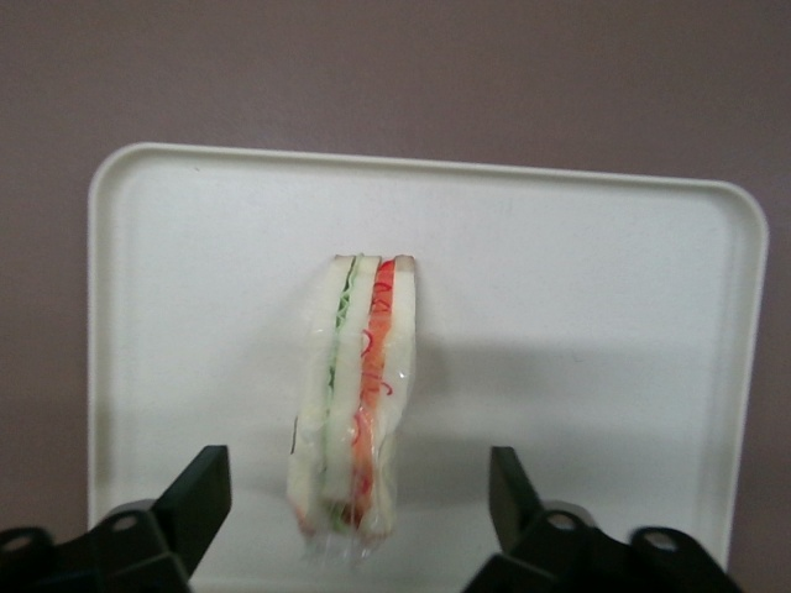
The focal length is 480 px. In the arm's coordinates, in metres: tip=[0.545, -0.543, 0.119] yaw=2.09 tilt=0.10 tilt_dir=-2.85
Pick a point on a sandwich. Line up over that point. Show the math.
Sandwich: pixel (359, 371)
Spot straight below the gripper: (366, 428)
Error right in the picture ≈ -0.004 m
Error up in the picture ≈ 0.019 m
Picture right, in the arm's axes = (cos(yaw), sin(yaw)) = (cos(2.09), sin(2.09)) = (-0.496, 0.868)
Picture up, in the arm's axes = (-sin(yaw), cos(yaw)) = (-0.868, -0.496)
Move = error right × picture right + error up × picture up = -0.004 × (-0.496, 0.868) + 0.019 × (-0.868, -0.496) = (-0.015, -0.013) m
New position = tip + move = (0.545, -0.543) + (-0.015, -0.013) = (0.530, -0.556) m
Distance to move = √((-0.015)² + (-0.013)²) = 0.01985 m
Lined up already (within 0.02 m)? 0.01985 < 0.02, so yes
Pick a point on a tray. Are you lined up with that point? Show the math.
Tray: pixel (595, 308)
Spot straight below the gripper: (366, 428)
Error right in the picture ≈ 0.132 m
Error up in the picture ≈ 0.040 m
Picture right, in the arm's axes = (cos(yaw), sin(yaw)) = (cos(2.09), sin(2.09)) = (-0.496, 0.868)
Picture up, in the arm's axes = (-sin(yaw), cos(yaw)) = (-0.868, -0.496)
Move = error right × picture right + error up × picture up = 0.132 × (-0.496, 0.868) + 0.040 × (-0.868, -0.496) = (-0.100, 0.095) m
New position = tip + move = (0.545, -0.543) + (-0.100, 0.095) = (0.445, -0.448) m
Distance to move = √((-0.100)² + 0.095²) = 0.138 m
Lined up (within 0.02 m)? 0.138 ≥ 0.02, so no
